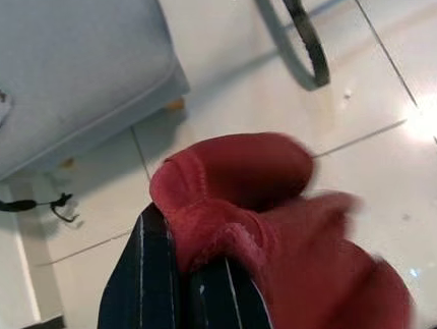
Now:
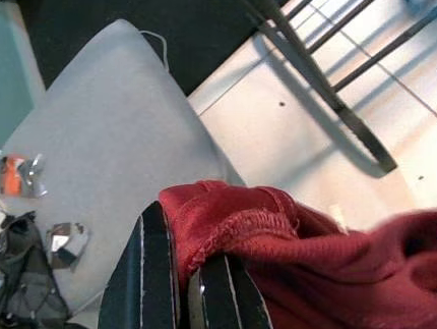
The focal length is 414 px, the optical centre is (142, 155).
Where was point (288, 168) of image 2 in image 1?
[226, 67]
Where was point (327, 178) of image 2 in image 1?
[261, 85]
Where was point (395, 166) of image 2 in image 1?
[328, 82]
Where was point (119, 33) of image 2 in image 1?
out of view
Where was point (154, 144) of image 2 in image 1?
[100, 13]
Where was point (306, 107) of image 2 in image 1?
[258, 4]
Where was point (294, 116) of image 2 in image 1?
[244, 12]
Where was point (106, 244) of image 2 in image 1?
[31, 118]
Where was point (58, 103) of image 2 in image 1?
out of view
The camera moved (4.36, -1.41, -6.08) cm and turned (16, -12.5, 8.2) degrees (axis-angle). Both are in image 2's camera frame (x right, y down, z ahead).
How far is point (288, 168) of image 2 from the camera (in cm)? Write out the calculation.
Same point in image 1: (226, 67)
Lens distortion: small
With the camera's turn undone = (226, 67) rotated by (-16, 12.5, -8.2) degrees = (317, 164)
Parallax in x = 317 - 288 = 29 px
Pixels from centre = 317 - 142 = 175 px
Depth = (focal length * move right - pixels from centre * move ahead) / parallax = (414 * 4.36 - 175 * (-6.08)) / 29 = (1805.04 - (-1064)) / 29 = 2869.04 / 29 = 98.9 cm
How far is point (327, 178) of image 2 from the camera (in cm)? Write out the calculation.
Same point in image 1: (261, 85)
Lens distortion: small
With the camera's turn undone = (261, 85) rotated by (-16, 12.5, -8.2) degrees = (361, 176)
Parallax in x = 361 - 327 = 34 px
Pixels from centre = 361 - 142 = 219 px
Depth = (focal length * move right - pixels from centre * move ahead) / parallax = (414 * 4.36 - 219 * (-6.08)) / 34 = (1805.04 - (-1331.52)) / 34 = 3136.56 / 34 = 92.3 cm
